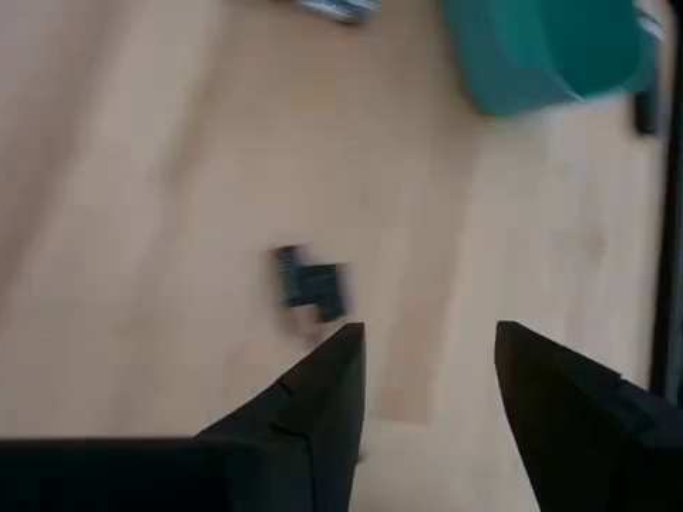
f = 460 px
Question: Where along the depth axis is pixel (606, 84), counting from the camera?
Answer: 36 centimeters

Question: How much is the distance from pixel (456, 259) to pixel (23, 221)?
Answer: 25 centimeters

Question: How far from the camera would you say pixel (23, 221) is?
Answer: 20 centimeters

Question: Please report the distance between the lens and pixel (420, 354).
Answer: 30 centimeters

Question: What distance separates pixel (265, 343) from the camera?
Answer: 25 centimeters

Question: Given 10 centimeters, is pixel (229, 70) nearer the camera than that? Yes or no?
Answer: no

